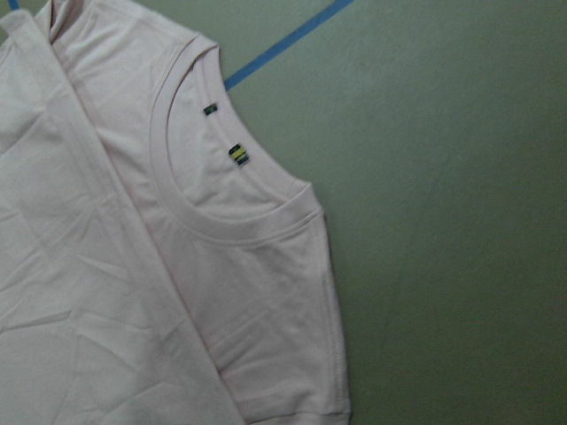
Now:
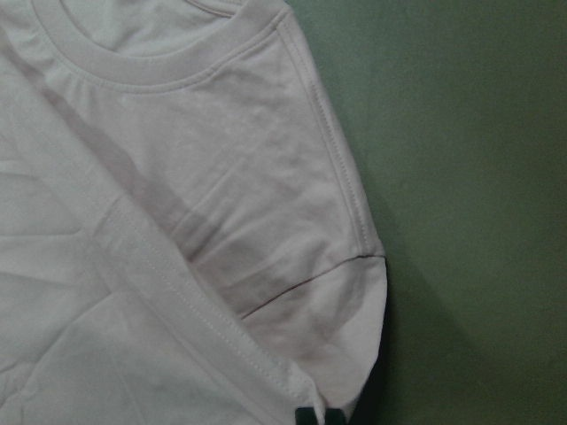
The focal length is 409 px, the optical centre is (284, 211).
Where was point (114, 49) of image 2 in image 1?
[197, 204]
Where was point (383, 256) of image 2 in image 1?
[349, 413]
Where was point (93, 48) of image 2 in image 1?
[184, 200]
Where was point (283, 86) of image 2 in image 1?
[305, 265]
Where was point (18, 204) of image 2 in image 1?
[116, 300]
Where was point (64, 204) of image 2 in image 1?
[144, 308]
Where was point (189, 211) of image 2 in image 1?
[223, 337]
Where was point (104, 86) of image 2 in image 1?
[186, 230]
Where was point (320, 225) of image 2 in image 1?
[308, 377]
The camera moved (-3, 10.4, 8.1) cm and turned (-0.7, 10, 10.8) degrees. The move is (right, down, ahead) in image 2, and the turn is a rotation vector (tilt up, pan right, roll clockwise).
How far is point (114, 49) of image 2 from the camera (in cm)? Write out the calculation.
Same point in image 1: (197, 204)
Lens distortion: small
Corrected for the turn = (197, 204) rotated by (0.7, -10, -10.8) degrees = (119, 223)
Parallax in y = 223 - 49 = 174 px
Pixels from centre = 223 - 211 = 12 px
Depth = (focal length × move down - pixels from centre × move ahead) / parallax = (409 × 10.4 - 12 × 8.1) / 174 = (4253.6 - 97.2) / 174 = 4156.4 / 174 = 23.9 cm
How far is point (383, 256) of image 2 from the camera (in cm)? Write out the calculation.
Same point in image 1: (349, 413)
Lens distortion: small
Corrected for the turn = (349, 413) rotated by (0.7, -10, -10.8) degrees = (312, 394)
Parallax in y = 394 - 256 = 138 px
Pixels from centre = 394 - 211 = 183 px
Depth = (focal length × move down - pixels from centre × move ahead) / parallax = (409 × 10.4 - 183 × 8.1) / 138 = (4253.6 - 1482.3) / 138 = 2771.3 / 138 = 20.1 cm
